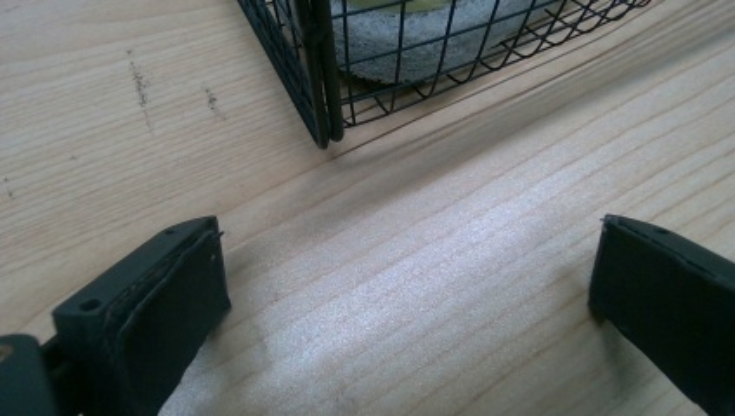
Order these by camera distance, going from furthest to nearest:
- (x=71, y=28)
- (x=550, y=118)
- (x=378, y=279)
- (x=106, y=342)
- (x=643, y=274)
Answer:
(x=71, y=28)
(x=550, y=118)
(x=378, y=279)
(x=643, y=274)
(x=106, y=342)

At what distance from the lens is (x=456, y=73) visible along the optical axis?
0.424ft

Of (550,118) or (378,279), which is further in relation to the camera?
(550,118)

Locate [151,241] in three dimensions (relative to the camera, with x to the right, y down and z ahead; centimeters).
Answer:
(-4.0, 0.6, 7.0)

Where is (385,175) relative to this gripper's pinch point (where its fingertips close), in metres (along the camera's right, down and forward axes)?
(-0.004, -0.017, -0.001)

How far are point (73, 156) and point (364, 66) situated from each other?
95 millimetres

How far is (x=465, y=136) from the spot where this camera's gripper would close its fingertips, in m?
0.037

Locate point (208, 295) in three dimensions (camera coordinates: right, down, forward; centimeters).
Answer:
(-3.2, 1.8, 7.7)

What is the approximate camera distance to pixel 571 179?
4.40 inches

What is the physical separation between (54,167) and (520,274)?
141mm

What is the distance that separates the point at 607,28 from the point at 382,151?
0.102m

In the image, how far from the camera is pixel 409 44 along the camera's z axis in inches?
4.13

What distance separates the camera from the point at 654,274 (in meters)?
0.071

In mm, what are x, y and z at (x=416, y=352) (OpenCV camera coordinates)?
(12, 35, 91)

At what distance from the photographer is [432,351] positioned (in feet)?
0.298

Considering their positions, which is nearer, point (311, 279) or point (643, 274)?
point (643, 274)

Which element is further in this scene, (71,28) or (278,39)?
(71,28)

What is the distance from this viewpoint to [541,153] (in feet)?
0.380

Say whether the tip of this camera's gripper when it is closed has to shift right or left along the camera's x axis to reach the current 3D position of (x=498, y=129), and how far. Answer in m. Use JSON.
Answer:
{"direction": "right", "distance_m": 0.032}

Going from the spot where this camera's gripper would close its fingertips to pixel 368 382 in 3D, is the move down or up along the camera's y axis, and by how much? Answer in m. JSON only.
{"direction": "down", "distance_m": 0.033}

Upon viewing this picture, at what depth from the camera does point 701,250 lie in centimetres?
6.7

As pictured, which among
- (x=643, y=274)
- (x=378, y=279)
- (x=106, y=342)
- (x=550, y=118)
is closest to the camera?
(x=106, y=342)

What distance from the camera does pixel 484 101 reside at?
0.125 meters

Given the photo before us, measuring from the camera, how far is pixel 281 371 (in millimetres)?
89

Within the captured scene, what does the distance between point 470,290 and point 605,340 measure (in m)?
0.034

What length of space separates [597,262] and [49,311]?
13.4cm

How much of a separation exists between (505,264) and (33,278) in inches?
4.94
